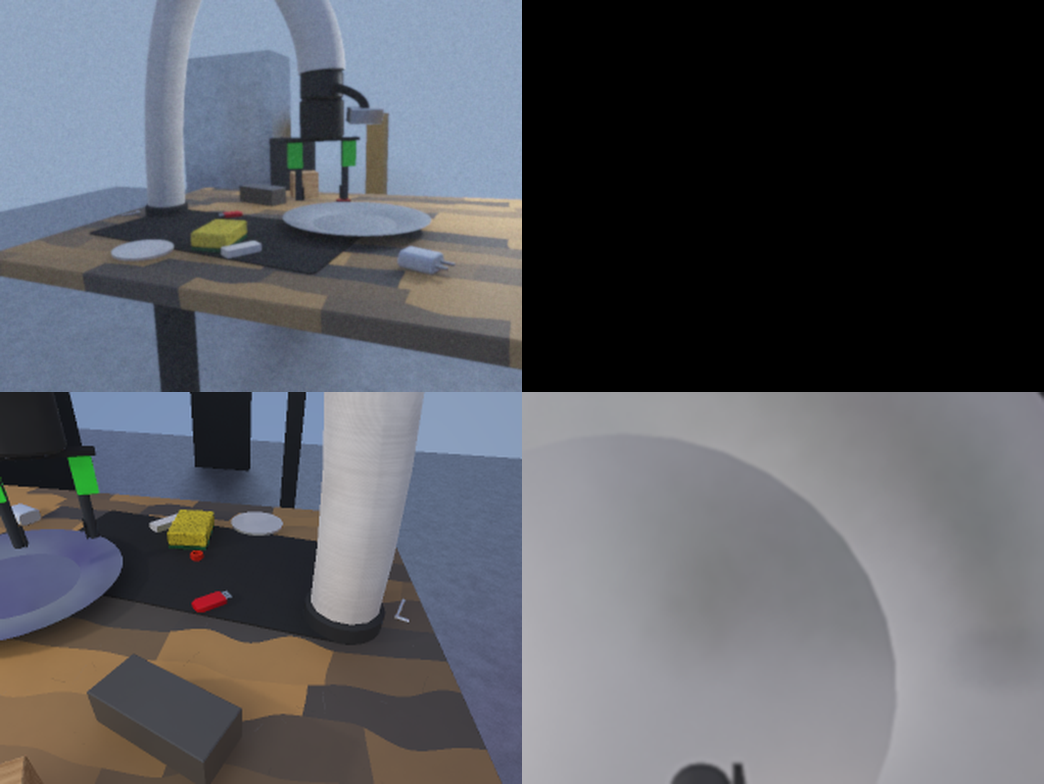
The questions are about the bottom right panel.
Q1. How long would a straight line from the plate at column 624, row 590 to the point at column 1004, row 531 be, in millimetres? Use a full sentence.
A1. Measured in 3D, the distance from the plate at column 624, row 590 to the point at column 1004, row 531 is 95 mm.

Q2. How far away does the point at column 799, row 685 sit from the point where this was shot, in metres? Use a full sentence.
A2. The camera sees the point at column 799, row 685 at a depth of 0.188 m.

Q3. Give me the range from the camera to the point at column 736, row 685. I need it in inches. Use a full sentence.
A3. Relative to the camera, the point at column 736, row 685 sits at a depth of 7.3 in.

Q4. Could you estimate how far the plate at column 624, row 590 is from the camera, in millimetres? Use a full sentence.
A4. The plate at column 624, row 590 appears at a camera distance of 174 mm.

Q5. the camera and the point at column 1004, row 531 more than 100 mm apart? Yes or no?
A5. Yes.

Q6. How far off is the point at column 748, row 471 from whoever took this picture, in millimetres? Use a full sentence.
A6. Along the camera's viewing axis, the point at column 748, row 471 is 171 mm out.

